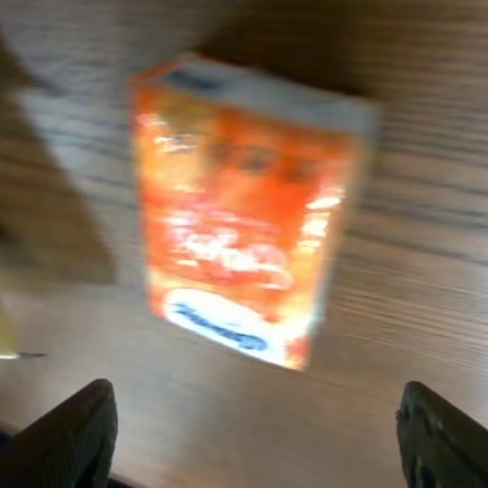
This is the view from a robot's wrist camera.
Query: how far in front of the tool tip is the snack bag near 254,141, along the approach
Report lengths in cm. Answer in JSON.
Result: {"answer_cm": 1.1}
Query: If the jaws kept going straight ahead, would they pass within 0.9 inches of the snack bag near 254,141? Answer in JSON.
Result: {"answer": false}
